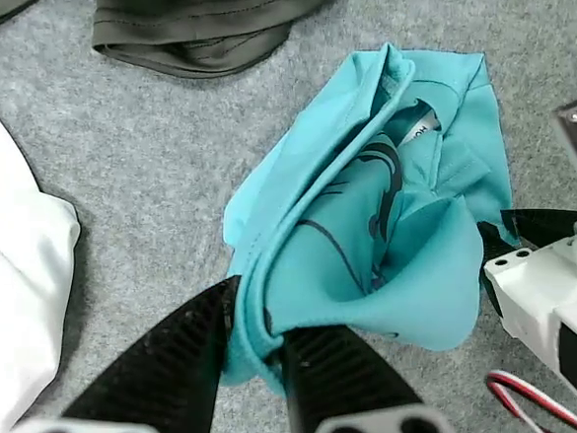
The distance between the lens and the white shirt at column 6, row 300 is 266 millimetres.
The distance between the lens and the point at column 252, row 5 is 238 millimetres.
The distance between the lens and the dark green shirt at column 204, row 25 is 239 millimetres.
